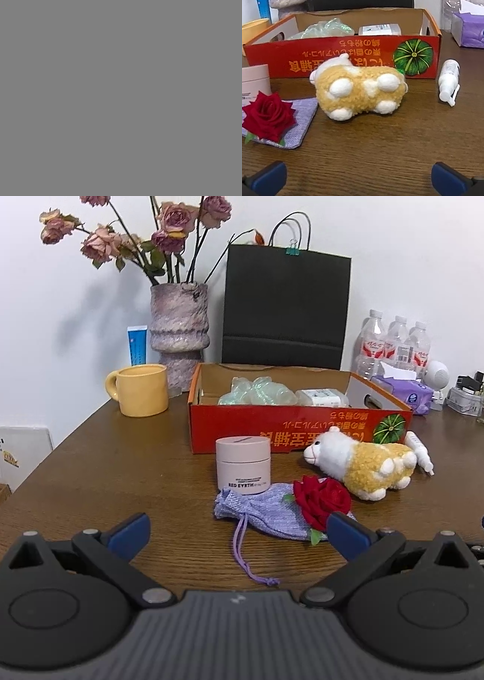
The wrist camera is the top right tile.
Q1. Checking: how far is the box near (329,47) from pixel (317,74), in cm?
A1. 6.6

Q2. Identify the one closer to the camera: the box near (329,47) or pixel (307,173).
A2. pixel (307,173)

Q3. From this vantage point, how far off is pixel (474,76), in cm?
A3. 34.7

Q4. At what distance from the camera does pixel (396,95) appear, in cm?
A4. 25.0

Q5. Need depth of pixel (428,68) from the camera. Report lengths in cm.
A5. 32.9

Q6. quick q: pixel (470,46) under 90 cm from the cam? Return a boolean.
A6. true

